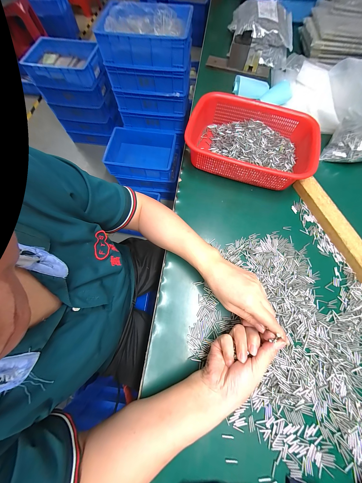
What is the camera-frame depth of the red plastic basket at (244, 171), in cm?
40.7
